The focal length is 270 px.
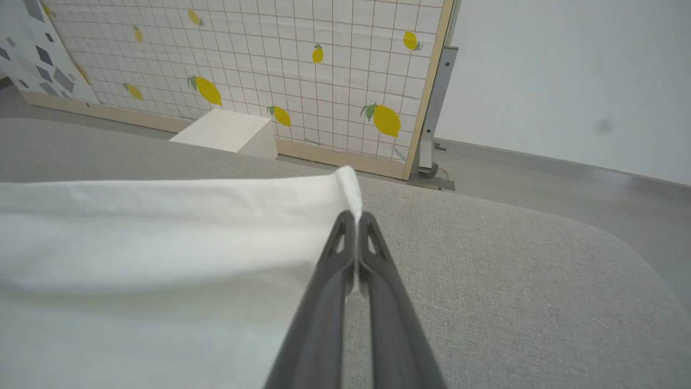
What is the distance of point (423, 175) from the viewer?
2.737 ft

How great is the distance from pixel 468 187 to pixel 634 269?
0.572 meters

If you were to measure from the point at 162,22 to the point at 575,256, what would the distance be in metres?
1.015

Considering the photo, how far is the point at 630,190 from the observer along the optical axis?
81.2 cm

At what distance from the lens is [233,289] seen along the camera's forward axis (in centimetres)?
19.0

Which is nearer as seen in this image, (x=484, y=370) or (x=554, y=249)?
(x=484, y=370)

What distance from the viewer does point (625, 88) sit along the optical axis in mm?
643

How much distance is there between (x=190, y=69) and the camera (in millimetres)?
788

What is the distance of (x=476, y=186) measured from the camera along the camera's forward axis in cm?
82.3

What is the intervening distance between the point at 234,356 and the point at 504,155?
3.086ft

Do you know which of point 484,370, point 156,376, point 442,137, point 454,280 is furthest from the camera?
point 442,137

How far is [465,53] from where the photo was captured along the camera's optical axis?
69.8cm

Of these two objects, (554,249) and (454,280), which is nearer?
(454,280)

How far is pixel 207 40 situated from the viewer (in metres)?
0.710

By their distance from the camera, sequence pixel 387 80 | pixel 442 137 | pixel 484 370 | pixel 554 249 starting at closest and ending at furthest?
pixel 484 370 < pixel 554 249 < pixel 387 80 < pixel 442 137

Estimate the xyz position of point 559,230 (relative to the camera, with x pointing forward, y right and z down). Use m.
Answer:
(0.291, 0.240, 0.041)

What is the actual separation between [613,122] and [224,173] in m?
0.982

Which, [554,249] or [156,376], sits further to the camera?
[554,249]

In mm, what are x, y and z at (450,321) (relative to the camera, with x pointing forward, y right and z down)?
(203, 82, 98)

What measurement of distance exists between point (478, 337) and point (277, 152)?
2.702 ft

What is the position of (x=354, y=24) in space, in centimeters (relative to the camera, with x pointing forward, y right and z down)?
(58.6, 2.4, -37.8)

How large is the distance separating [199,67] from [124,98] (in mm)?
416

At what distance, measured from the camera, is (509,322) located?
0.208 metres
